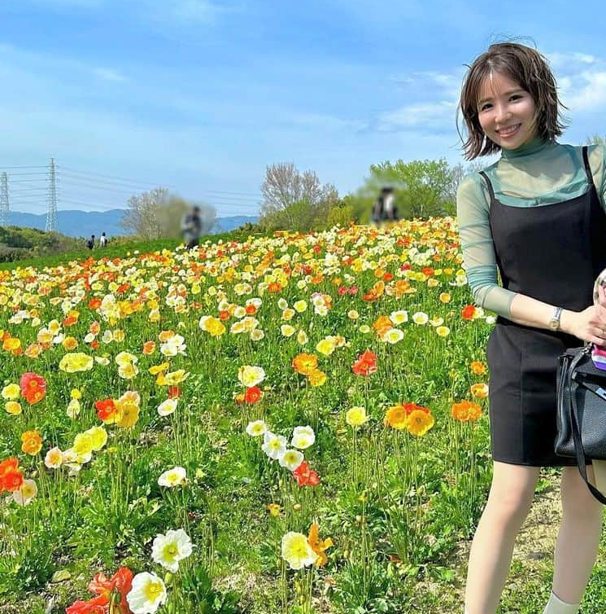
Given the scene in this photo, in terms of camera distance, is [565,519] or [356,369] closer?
[565,519]

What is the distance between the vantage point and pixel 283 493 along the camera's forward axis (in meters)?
3.59

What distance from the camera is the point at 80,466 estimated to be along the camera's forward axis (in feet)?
11.4

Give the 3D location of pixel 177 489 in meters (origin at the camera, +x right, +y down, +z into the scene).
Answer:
(-0.62, 0.91, 3.70)

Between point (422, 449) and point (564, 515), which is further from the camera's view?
point (422, 449)

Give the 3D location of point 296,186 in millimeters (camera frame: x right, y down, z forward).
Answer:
(-309, -5738, 35600)

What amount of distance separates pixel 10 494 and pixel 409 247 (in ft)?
18.5

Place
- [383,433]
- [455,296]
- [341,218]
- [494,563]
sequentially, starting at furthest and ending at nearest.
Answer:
[341,218] → [455,296] → [383,433] → [494,563]

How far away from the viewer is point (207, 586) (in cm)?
285

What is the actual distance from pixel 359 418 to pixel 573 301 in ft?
4.96

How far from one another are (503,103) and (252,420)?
2.85 m

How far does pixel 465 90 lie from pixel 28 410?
3957mm

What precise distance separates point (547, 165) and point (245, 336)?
4015 mm

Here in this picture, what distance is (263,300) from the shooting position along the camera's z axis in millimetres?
7053

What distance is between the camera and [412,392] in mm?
4790

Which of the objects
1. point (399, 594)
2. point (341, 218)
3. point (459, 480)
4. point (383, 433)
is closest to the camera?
point (399, 594)

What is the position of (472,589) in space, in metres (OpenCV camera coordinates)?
(0.49, 0.82, 2.16)

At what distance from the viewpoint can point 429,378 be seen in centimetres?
501

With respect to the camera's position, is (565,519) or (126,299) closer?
(565,519)

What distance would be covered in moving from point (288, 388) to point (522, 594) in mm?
2579

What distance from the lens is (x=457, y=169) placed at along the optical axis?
114 ft

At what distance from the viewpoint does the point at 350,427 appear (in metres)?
4.43

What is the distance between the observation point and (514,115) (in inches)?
83.0
